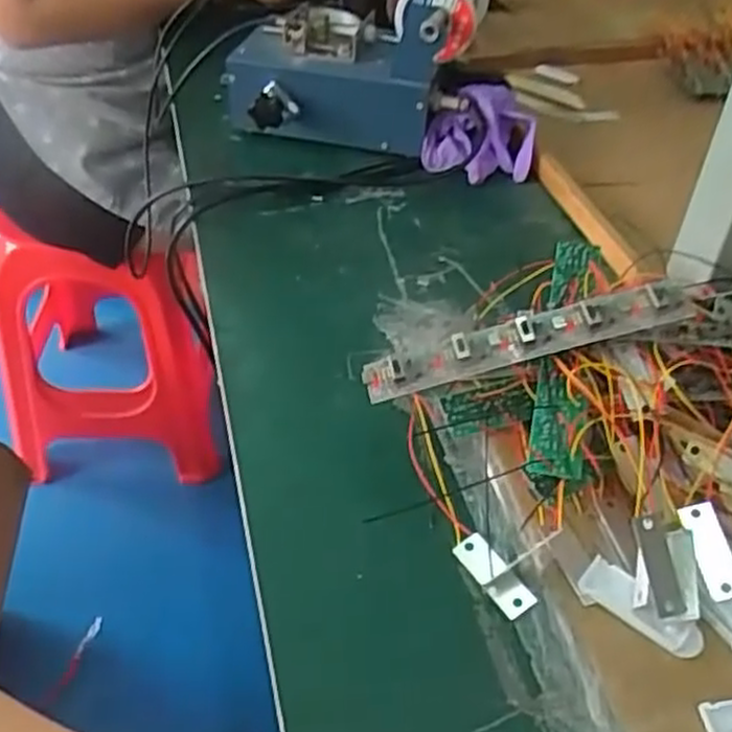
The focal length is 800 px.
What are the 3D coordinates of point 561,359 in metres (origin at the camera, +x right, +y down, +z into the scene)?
(0.101, -0.004, 0.414)

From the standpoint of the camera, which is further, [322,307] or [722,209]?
[322,307]

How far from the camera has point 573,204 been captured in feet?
1.968

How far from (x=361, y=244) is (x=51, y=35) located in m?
0.546

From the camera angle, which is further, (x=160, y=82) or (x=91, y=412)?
(x=91, y=412)

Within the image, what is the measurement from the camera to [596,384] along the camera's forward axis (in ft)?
1.360

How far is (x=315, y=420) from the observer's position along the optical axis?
473 mm

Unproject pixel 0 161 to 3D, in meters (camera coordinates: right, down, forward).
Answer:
(-0.478, -0.268, 1.046)

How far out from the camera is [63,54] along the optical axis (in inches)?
36.37

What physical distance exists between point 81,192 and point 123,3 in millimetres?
255

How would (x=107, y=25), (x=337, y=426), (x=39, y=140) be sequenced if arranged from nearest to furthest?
(x=337, y=426) → (x=107, y=25) → (x=39, y=140)

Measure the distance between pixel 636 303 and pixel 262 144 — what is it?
41.5cm

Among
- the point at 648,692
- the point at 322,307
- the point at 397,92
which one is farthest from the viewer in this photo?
the point at 397,92

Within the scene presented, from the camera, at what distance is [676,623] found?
36.1cm

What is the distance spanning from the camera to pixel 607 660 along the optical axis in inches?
14.10

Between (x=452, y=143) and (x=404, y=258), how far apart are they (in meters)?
0.130

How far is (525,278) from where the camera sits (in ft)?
1.628

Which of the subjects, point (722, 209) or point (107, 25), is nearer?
point (722, 209)

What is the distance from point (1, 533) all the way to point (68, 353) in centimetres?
69.9

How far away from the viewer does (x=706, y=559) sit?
1.220 feet

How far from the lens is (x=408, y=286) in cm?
55.1

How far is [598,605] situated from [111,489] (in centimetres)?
119.3

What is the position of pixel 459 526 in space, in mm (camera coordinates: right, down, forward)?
(48, 82, 411)
